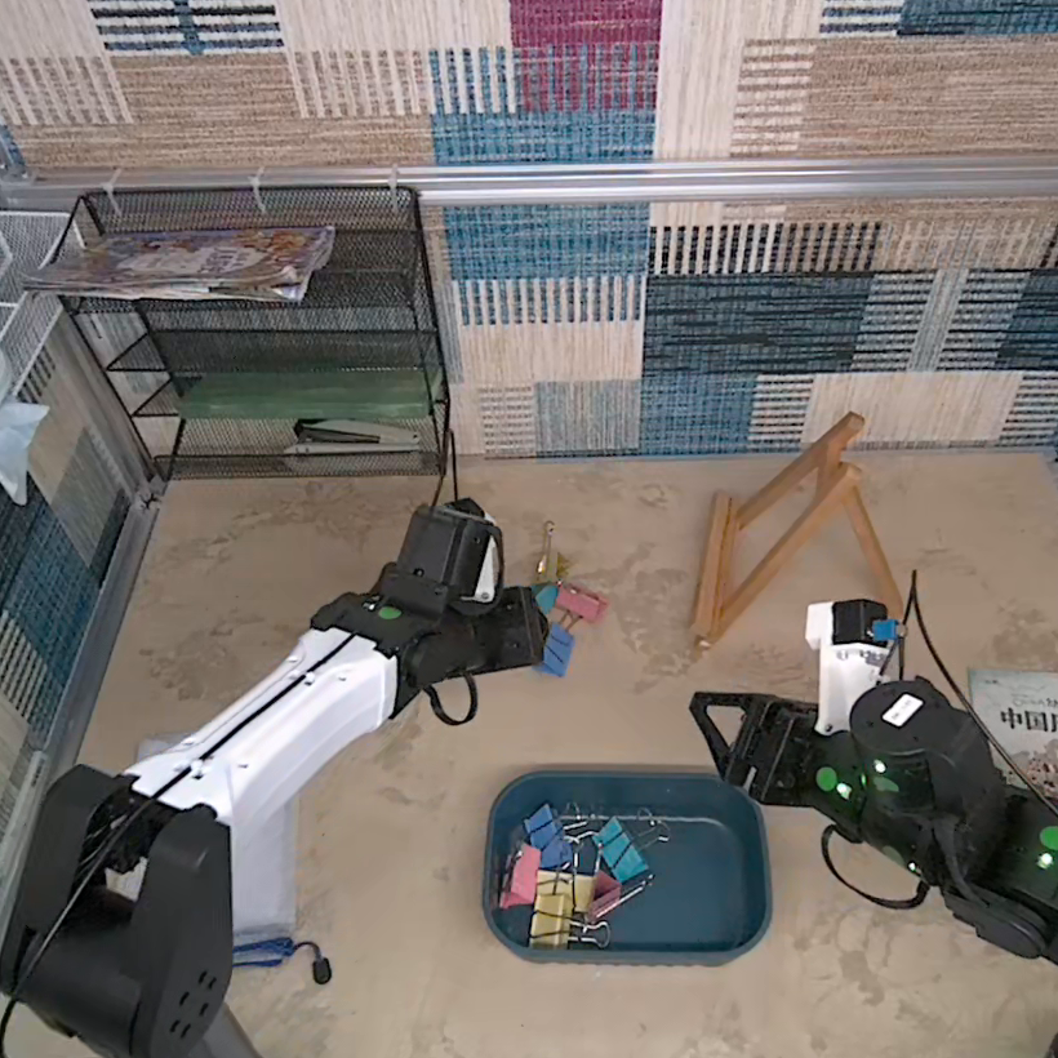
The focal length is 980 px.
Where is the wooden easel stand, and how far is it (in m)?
(712, 608), 1.026 m
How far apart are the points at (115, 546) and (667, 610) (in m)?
0.686
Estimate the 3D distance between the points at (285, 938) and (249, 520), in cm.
51.7
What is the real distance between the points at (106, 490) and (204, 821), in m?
0.850
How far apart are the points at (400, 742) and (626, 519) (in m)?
0.377
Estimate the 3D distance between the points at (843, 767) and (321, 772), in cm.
32.4
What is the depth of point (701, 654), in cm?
105.1
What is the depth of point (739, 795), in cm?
87.8
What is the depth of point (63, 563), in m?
1.086
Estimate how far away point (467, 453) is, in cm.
124.7
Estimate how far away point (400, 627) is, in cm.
64.5
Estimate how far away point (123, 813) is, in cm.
48.2
